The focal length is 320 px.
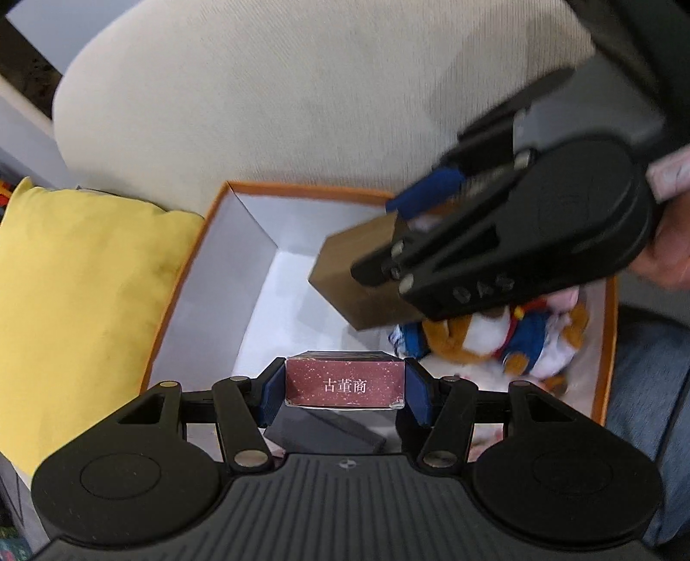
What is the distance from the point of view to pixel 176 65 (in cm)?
18.0

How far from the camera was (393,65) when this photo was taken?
0.506ft

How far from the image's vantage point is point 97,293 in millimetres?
251

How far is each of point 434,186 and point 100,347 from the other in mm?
333

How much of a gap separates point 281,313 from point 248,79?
0.647 ft

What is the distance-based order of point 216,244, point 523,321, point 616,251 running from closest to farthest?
1. point 616,251
2. point 523,321
3. point 216,244

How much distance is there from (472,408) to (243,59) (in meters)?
0.237

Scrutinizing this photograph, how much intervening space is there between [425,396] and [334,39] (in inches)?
7.54

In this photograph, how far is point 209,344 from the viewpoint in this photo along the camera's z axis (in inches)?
9.85

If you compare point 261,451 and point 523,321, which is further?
point 523,321

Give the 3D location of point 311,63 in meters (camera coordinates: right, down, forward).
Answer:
(-0.031, -0.138, 0.165)

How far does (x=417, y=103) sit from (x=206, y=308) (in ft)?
0.716

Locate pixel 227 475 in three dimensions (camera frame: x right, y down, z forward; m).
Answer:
(-0.027, 0.039, 0.054)

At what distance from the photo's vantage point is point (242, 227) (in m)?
0.263

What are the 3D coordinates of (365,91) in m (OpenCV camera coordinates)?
(0.003, -0.118, 0.172)

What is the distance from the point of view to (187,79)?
0.621 feet

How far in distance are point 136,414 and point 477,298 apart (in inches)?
3.98

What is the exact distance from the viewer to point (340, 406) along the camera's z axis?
0.426 ft

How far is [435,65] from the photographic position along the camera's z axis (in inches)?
5.76

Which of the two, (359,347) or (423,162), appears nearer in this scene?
(423,162)

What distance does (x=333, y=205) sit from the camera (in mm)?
220

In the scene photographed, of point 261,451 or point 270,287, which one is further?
point 270,287

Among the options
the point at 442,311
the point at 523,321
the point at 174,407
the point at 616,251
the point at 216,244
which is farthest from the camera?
the point at 216,244
